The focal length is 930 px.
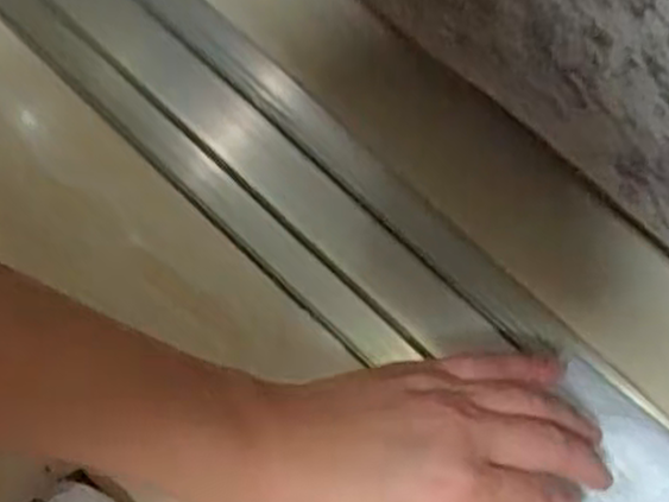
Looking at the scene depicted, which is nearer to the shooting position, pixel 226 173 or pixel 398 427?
pixel 398 427

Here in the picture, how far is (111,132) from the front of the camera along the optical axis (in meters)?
0.460

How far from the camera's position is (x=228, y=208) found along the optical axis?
446mm

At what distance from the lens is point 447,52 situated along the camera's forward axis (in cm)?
36.6

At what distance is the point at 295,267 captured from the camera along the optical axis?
43.7cm

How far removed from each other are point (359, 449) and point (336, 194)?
0.550 feet

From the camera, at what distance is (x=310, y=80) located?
0.484 metres

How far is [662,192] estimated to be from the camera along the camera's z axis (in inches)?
12.24

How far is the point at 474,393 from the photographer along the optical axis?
326mm

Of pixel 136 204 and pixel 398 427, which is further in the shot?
pixel 136 204

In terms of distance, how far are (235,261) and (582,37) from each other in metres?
0.211

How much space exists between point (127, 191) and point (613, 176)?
0.762 ft

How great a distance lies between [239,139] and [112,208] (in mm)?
68

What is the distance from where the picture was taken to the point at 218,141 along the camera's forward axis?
453 millimetres

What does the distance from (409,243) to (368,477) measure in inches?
6.41

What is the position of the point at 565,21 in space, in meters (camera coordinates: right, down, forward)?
(0.069, -0.068, 0.279)

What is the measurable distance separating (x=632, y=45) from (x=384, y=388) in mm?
139

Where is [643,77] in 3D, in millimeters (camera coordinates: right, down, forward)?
(89, -50, 266)

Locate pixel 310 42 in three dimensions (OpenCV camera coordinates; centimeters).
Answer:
(-1.1, -10.3, 47.6)

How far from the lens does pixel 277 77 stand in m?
0.464
